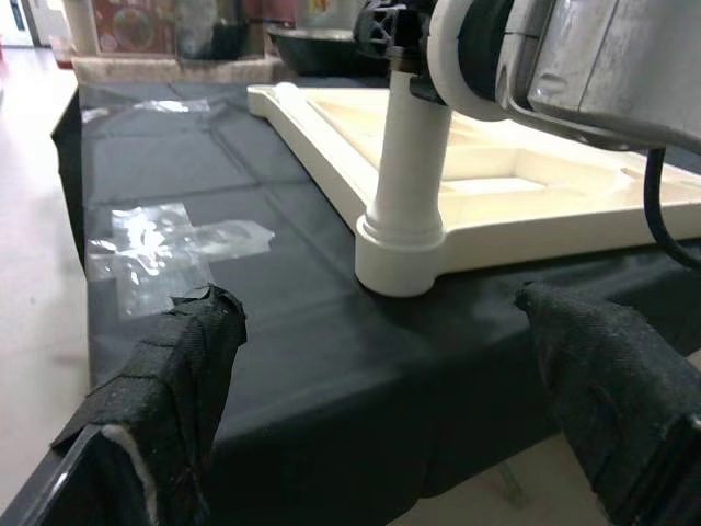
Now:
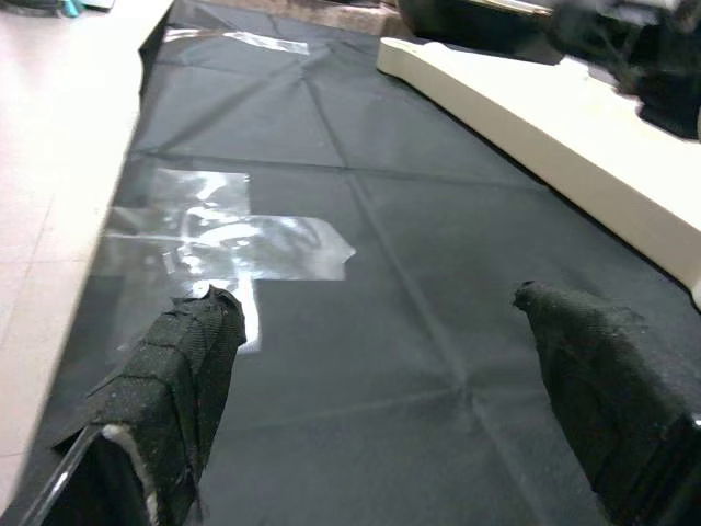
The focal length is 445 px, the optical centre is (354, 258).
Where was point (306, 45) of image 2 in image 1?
[206, 102]
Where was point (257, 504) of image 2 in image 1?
[239, 364]
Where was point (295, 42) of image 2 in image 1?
[196, 101]
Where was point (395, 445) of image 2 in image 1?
[319, 324]
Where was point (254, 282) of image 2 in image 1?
[207, 263]
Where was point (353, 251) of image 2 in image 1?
[273, 233]
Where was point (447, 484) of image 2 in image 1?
[353, 335]
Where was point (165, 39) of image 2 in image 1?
[83, 121]
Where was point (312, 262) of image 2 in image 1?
[245, 245]
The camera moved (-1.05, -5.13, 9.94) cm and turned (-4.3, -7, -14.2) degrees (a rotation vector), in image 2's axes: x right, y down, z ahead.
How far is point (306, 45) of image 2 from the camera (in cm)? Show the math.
Same point in image 1: (206, 102)
Lens distortion: small
Without the rotation = (206, 102) rotated by (4.3, 7, 14.2) degrees = (307, 43)
Parallax in y = 43 - 45 = -2 px, too small to triangulate
Estimated depth ~ 60.4 cm
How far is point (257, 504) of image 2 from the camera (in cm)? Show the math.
Same point in image 1: (239, 364)
Lens distortion: small
Without the rotation = (239, 364) rotated by (4.3, 7, 14.2) degrees = (279, 304)
Parallax in y = 304 - 504 = -200 px
Pixels from centre = 304 - 258 = 46 px
Depth = (focal length * move down - pixels from centre * move ahead) / parallax = (445 * (-5.13) - 46 * 9.94) / (-200) = (-2282.85 - 457.24) / (-200) = -2740.09 / (-200) = 13.7 cm
